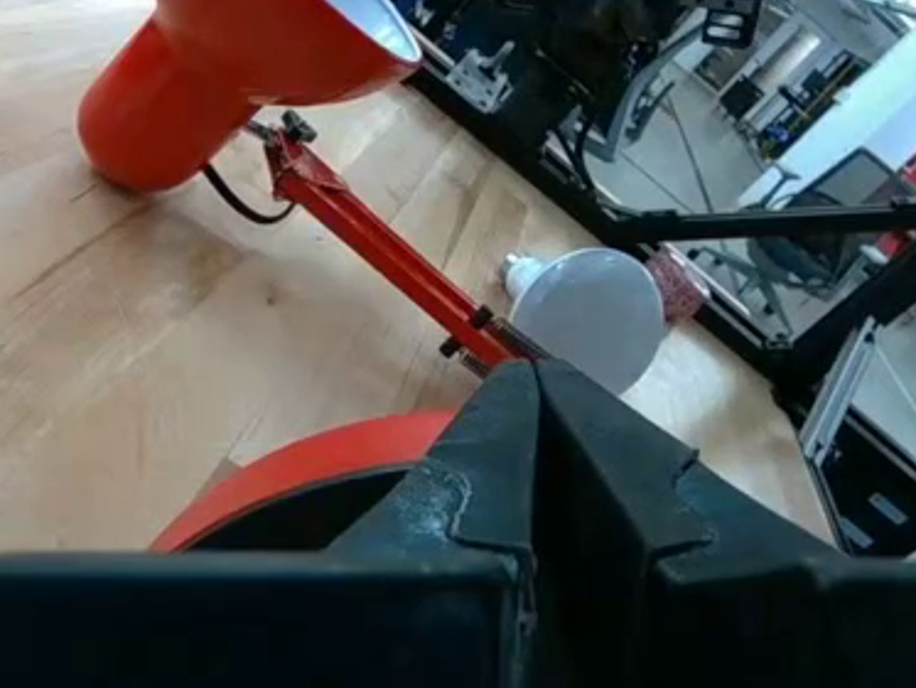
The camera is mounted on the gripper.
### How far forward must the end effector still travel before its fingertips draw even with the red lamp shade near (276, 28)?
about 17.7 centimetres

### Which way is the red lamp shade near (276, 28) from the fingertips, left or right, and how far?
left: 7.5 centimetres

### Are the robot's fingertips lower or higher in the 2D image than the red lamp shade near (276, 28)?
lower

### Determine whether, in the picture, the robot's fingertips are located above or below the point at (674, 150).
below

